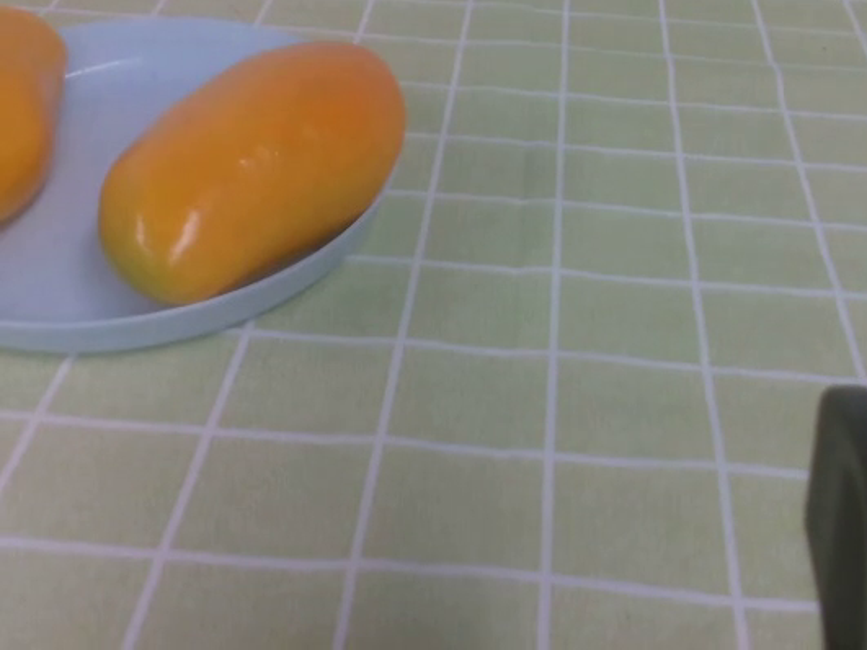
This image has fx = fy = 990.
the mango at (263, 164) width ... 2.6 in.
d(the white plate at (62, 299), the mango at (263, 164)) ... 3.1 in.
